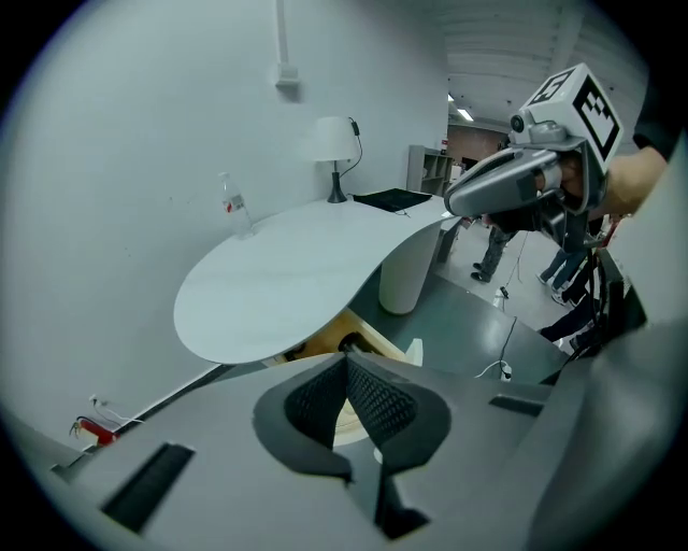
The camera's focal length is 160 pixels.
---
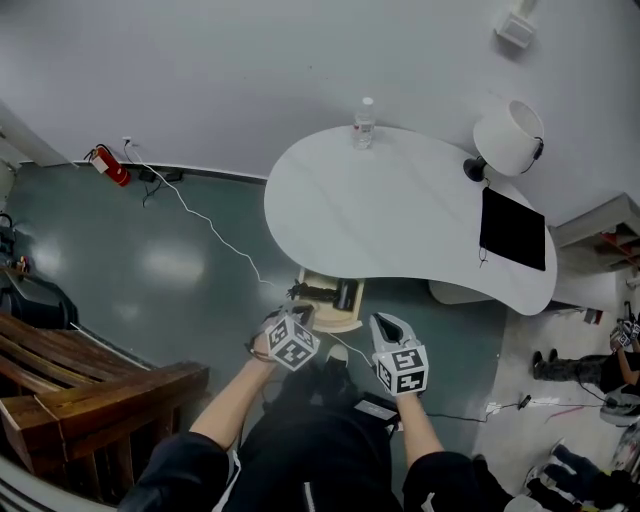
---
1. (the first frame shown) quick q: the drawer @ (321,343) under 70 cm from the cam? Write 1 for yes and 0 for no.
1
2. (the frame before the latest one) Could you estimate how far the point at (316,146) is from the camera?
54.1 cm
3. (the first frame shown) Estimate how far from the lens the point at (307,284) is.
32.8 cm
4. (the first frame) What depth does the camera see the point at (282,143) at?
53.0 cm
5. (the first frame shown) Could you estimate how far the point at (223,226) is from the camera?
53.9 cm
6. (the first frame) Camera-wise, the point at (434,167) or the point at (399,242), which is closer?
the point at (399,242)
